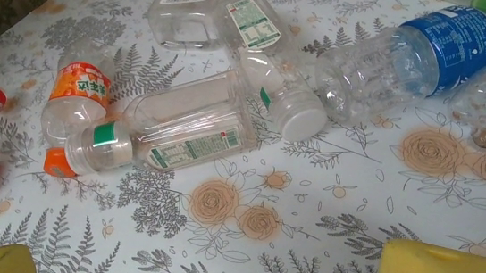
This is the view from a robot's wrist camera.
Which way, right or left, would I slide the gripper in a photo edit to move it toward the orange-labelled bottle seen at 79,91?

Left.

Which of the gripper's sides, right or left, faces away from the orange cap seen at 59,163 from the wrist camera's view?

Right.

